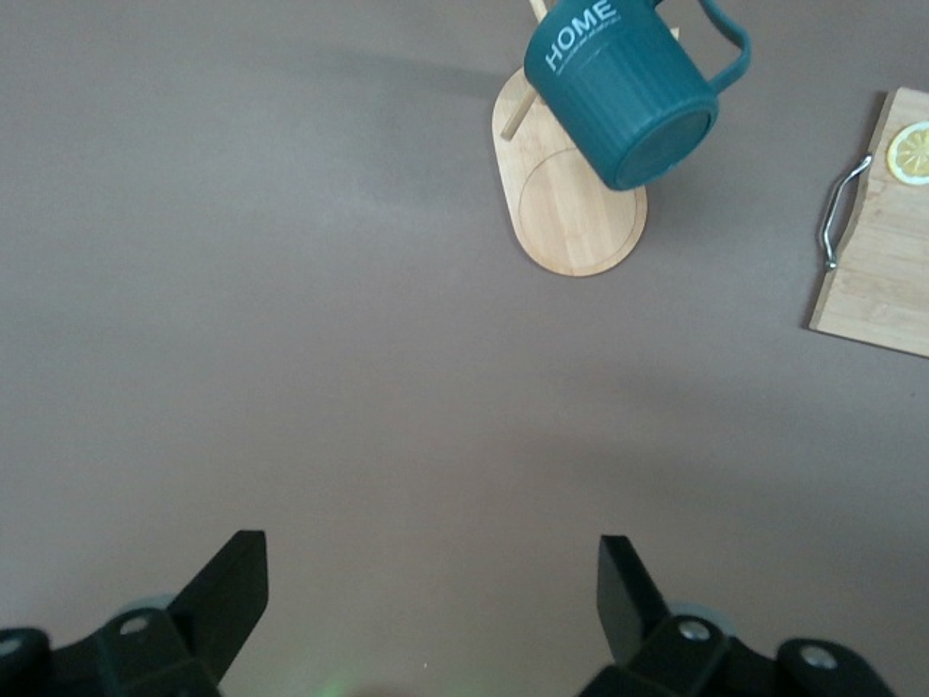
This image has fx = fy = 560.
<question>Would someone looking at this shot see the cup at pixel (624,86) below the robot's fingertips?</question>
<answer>no</answer>
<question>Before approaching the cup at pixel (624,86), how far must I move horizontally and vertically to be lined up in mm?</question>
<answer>right by 97; up by 198</answer>
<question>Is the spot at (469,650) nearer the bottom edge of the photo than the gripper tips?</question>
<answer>yes</answer>
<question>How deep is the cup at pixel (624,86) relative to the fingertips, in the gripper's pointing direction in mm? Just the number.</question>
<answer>165</answer>
